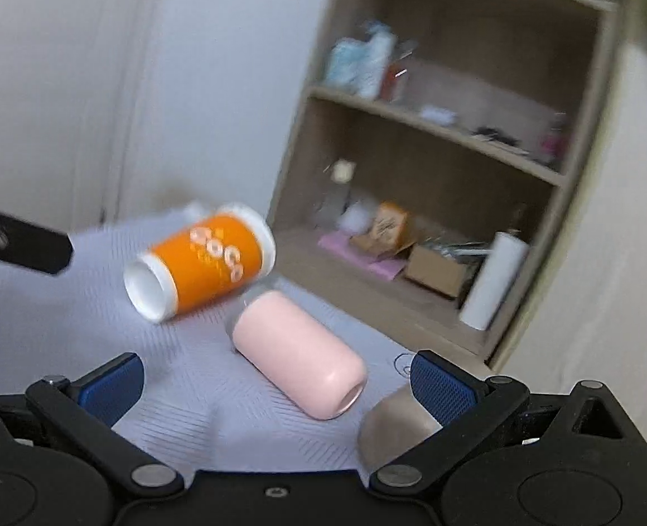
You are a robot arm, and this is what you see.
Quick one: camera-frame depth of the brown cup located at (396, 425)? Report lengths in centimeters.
roughly 24.5 centimeters

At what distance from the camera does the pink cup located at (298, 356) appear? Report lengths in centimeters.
roughly 29.3 centimeters

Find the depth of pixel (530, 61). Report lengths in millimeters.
roughly 724 millimeters

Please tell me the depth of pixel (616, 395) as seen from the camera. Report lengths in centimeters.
roughly 49.7 centimeters

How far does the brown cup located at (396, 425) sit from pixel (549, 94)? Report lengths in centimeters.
roughly 78.8 centimeters

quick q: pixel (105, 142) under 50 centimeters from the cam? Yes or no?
no

